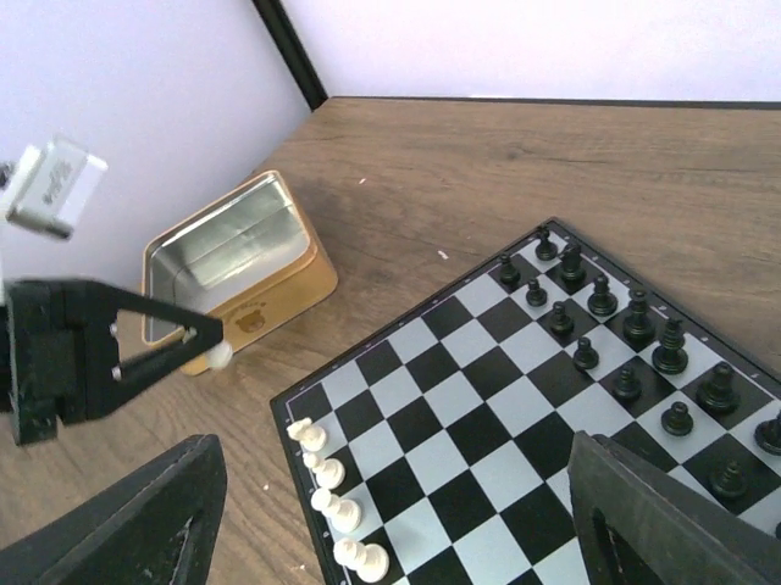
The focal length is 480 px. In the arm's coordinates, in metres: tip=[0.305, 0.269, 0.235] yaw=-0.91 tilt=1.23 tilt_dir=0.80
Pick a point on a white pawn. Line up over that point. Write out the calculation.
White pawn: at (367, 560)
Where the gripper would land: below the picture
Gap right in the picture: about -0.086 m
Gap up in the picture: about 0.034 m
Picture right, in the arm's axes = (cos(yaw), sin(yaw)) = (cos(-0.91), sin(-0.91)) = (0.614, -0.790)
Picture up, in the arm's axes = (-sin(yaw), cos(yaw)) = (0.790, 0.614)
Move = gap right * picture right + gap up * picture up = -0.086 * (0.614, -0.790) + 0.034 * (0.790, 0.614) = (-0.026, 0.089) m
Target = tip + move = (0.305, 0.269) + (-0.026, 0.089) = (0.279, 0.358) m
Length of the move = sqrt((-0.026)^2 + 0.089^2) = 0.093 m
Lined up already (within 0.02 m)? 0.093 >= 0.02, so no
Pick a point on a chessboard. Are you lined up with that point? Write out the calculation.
Chessboard: at (448, 417)
Where the gripper would land: below the picture
Gap right in the picture: about -0.036 m
Gap up in the picture: about 0.119 m
Picture right, in the arm's axes = (cos(yaw), sin(yaw)) = (cos(-0.91), sin(-0.91)) = (0.614, -0.790)
Picture up, in the arm's axes = (-sin(yaw), cos(yaw)) = (0.790, 0.614)
Move = gap right * picture right + gap up * picture up = -0.036 * (0.614, -0.790) + 0.119 * (0.790, 0.614) = (0.072, 0.102) m
Target = tip + move = (0.305, 0.269) + (0.072, 0.102) = (0.377, 0.371) m
Length of the move = sqrt(0.072^2 + 0.102^2) = 0.125 m
Lined up (within 0.02 m)? 0.125 >= 0.02, so no
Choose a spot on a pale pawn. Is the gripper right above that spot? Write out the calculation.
Pale pawn: at (313, 438)
Where the gripper would land: below the picture
Gap right in the picture: about -0.132 m
Gap up in the picture: about 0.117 m
Picture right, in the arm's axes = (cos(yaw), sin(yaw)) = (cos(-0.91), sin(-0.91)) = (0.614, -0.790)
Picture up, in the arm's axes = (-sin(yaw), cos(yaw)) = (0.790, 0.614)
Move = gap right * picture right + gap up * picture up = -0.132 * (0.614, -0.790) + 0.117 * (0.790, 0.614) = (0.011, 0.176) m
Target = tip + move = (0.305, 0.269) + (0.011, 0.176) = (0.316, 0.445) m
Length of the move = sqrt(0.011^2 + 0.176^2) = 0.176 m
Lined up (within 0.02 m)? 0.176 >= 0.02, so no
